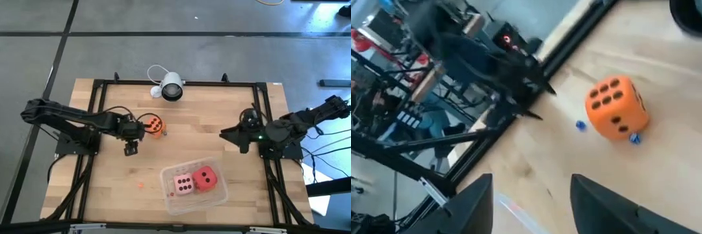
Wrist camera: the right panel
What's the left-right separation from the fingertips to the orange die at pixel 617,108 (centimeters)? 15.8 centimeters to the right.
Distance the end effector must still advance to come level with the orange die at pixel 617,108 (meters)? 0.306 meters.
